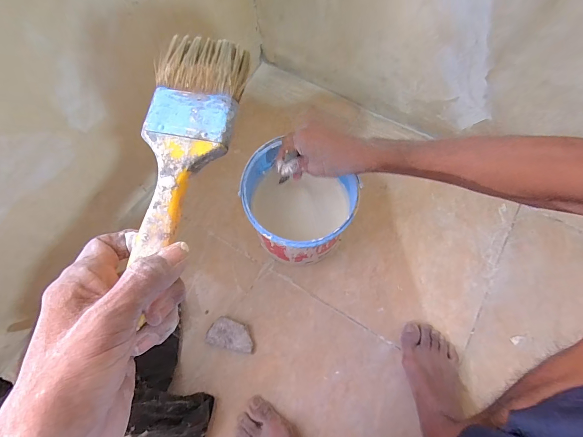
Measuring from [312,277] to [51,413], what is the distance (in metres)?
0.49

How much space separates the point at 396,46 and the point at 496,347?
590 mm

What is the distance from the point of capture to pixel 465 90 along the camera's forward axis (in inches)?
22.29

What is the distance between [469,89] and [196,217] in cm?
59.9

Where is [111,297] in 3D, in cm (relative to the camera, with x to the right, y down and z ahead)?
(-9.0, 3.9, 14.9)

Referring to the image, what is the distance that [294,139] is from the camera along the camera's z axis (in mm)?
385

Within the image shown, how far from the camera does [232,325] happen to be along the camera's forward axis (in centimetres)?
54.2

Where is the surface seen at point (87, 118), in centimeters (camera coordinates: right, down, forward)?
(-30.7, -15.0, 44.6)

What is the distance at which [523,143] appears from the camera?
0.854 ft

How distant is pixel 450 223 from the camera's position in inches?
24.85

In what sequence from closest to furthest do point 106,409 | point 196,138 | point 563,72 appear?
point 106,409 < point 196,138 < point 563,72

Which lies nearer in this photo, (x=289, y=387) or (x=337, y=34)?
(x=289, y=387)

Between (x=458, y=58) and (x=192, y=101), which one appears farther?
(x=458, y=58)

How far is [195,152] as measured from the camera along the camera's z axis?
19.9 centimetres

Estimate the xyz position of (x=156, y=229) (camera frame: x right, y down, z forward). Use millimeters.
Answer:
(-87, 7, 190)

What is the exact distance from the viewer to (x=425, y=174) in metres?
0.32

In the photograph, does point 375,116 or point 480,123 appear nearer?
point 480,123

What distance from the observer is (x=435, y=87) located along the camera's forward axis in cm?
59.1

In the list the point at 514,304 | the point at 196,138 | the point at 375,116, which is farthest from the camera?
the point at 375,116

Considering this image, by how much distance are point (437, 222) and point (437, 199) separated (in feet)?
0.16

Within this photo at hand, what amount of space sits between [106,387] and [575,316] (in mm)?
759

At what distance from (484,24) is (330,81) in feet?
1.09

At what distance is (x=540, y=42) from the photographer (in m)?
0.45
